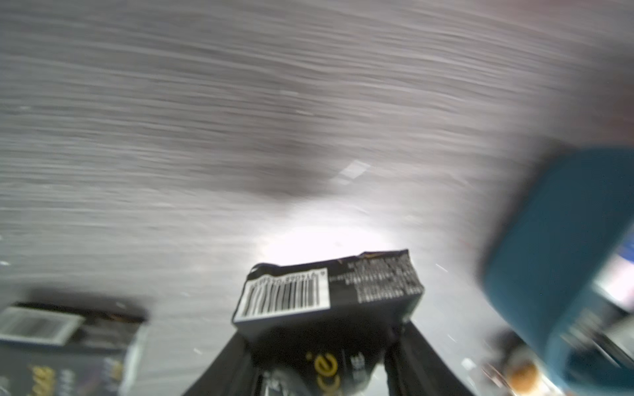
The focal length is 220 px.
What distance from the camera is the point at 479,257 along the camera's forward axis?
18.4 cm

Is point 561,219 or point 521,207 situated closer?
point 561,219

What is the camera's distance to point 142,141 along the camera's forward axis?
0.361 ft

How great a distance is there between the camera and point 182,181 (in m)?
0.12

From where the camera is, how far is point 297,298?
6.2 cm

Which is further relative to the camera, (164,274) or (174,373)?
(174,373)

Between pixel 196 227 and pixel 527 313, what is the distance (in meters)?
0.23

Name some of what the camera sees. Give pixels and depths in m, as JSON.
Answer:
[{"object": "black pack", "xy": [329, 291], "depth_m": 0.063}]

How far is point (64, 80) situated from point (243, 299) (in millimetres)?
122

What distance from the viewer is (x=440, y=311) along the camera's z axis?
0.19 metres

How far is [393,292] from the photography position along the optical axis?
0.06 m

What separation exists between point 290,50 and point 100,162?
0.352ft

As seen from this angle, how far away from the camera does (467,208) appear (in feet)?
0.54

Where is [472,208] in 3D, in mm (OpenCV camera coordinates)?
(113, 12, 166)

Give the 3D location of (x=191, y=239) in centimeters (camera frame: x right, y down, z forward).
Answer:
(-7.6, 2.6, 12.9)

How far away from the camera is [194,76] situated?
4.20 inches

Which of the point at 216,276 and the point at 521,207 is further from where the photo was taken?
the point at 521,207

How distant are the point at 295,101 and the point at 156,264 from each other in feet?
0.39
